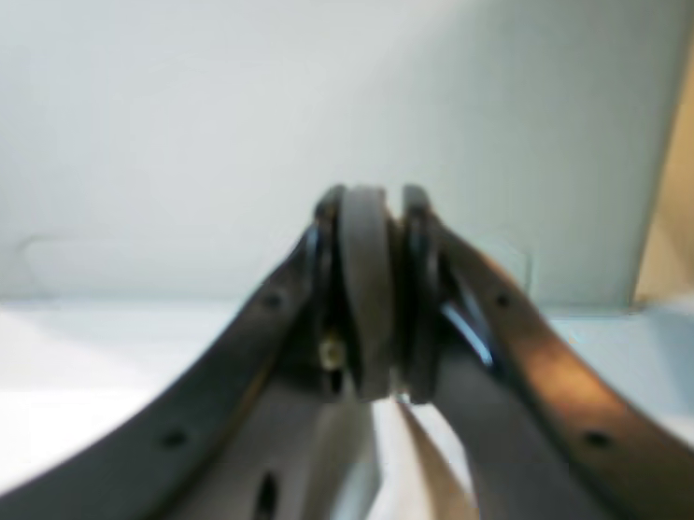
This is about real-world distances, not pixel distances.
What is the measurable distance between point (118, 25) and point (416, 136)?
0.809 ft

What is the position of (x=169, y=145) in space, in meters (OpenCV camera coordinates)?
(-0.155, -0.101, 0.468)

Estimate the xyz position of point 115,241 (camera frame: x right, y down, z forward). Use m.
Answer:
(-0.237, -0.019, 0.552)

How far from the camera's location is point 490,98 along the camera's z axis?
388mm

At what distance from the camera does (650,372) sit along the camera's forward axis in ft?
1.426

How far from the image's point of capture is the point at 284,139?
0.443 metres

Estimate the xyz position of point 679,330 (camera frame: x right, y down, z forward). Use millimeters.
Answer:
(320, 67, 465)

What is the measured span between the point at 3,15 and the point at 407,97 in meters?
0.325

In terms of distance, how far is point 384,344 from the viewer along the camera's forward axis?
0.095 m

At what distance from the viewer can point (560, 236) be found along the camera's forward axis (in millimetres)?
454

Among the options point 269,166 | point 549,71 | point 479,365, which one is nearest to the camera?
point 479,365

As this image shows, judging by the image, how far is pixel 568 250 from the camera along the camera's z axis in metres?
0.461

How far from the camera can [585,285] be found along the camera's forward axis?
0.483 m

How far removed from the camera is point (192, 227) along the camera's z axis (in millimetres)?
520

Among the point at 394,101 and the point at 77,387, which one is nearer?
the point at 394,101

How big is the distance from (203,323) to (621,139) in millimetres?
446

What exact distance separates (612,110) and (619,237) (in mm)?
124

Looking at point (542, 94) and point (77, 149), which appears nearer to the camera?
point (542, 94)

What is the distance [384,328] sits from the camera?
0.310 feet

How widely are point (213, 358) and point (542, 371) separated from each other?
0.044 metres

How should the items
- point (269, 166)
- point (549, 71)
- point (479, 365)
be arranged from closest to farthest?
point (479, 365) < point (549, 71) < point (269, 166)

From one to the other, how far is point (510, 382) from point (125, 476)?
0.150 ft

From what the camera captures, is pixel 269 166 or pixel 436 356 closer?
pixel 436 356
